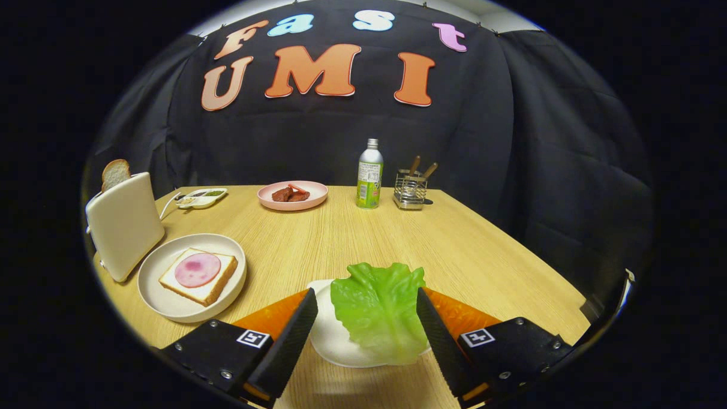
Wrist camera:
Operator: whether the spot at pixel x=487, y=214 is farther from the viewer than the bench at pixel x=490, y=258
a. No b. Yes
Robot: b.
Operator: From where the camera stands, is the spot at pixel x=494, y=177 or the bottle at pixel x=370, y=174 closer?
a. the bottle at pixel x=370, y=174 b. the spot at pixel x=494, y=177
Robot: a.
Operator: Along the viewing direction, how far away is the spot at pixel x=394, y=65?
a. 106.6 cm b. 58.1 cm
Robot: b.
